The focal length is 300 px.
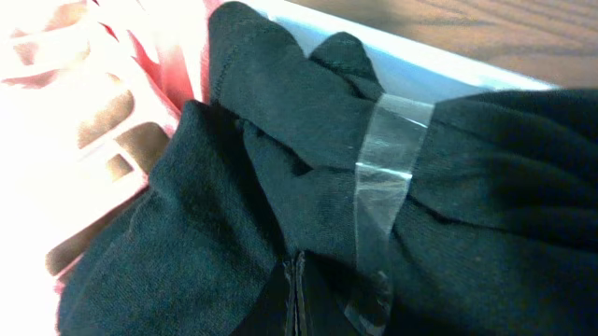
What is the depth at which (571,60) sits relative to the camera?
0.202m

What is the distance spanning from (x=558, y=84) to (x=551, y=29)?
4.5 centimetres

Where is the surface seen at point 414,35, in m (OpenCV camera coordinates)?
(0.095, -0.106, 0.242)

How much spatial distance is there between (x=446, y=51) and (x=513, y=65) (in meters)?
0.046

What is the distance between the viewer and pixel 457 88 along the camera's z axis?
8.37 inches

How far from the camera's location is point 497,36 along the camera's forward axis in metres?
0.222

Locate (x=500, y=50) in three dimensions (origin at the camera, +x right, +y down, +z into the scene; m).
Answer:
(0.148, -0.084, 0.218)

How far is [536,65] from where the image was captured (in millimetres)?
207

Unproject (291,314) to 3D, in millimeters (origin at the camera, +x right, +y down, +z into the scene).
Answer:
(-1, 29, 60)

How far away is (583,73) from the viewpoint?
0.648ft

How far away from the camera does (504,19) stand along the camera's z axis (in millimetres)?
225

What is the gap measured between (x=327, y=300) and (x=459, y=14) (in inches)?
10.19

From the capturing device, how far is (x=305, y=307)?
0.204 ft

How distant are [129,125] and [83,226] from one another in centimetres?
5.3

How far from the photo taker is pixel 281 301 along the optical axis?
64mm

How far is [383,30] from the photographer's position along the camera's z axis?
0.824 ft
